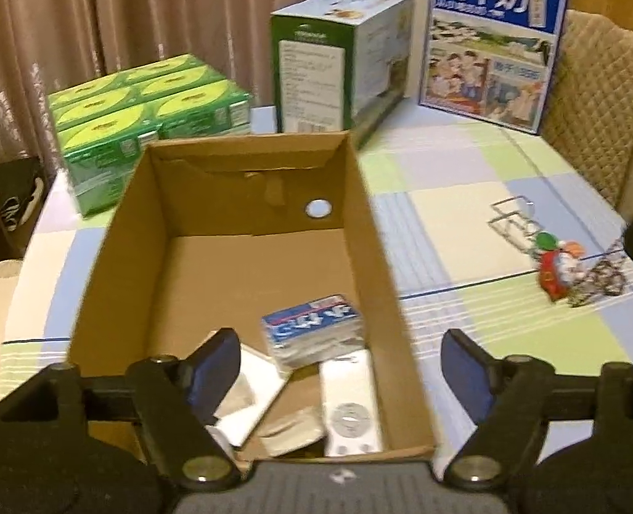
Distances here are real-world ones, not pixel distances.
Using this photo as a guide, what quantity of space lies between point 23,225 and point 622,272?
1.577 meters

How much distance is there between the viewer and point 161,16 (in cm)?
129.2

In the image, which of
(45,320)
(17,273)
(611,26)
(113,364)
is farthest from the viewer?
(17,273)

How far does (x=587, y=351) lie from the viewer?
39.9 centimetres

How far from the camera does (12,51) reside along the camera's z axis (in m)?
1.247

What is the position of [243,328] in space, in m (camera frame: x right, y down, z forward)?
(-0.070, 0.068, 0.433)

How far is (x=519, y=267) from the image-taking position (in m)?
0.493

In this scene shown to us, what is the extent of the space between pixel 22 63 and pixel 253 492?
1.758 meters

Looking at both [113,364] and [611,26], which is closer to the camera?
[113,364]

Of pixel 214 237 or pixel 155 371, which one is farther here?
pixel 214 237

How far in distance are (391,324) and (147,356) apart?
0.770 feet

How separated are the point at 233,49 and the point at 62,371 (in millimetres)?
1543

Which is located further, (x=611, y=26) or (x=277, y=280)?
(x=611, y=26)

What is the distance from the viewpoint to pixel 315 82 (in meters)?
0.588

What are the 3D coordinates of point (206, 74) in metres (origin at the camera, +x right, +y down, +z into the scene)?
(-0.173, -0.277, 0.653)

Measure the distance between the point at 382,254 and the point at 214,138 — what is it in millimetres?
222

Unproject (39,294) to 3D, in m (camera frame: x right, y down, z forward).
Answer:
(-0.317, 0.048, 0.458)

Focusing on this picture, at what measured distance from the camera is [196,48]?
1.453 meters

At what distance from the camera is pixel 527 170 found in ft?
2.091

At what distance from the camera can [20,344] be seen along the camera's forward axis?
408 millimetres

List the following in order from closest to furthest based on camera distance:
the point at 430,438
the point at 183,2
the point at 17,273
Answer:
the point at 430,438 → the point at 17,273 → the point at 183,2

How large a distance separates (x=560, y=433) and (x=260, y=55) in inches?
58.27

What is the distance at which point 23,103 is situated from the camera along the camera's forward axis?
1.391 metres
